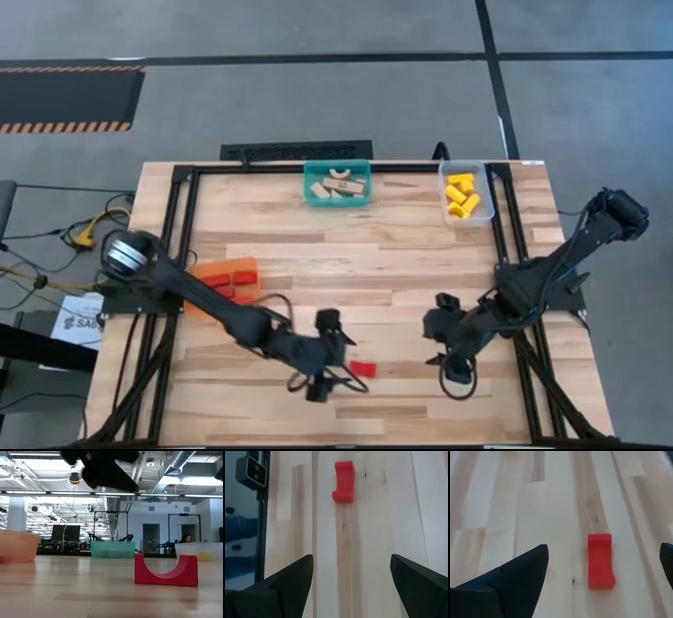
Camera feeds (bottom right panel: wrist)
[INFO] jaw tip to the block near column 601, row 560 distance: 4.4 in
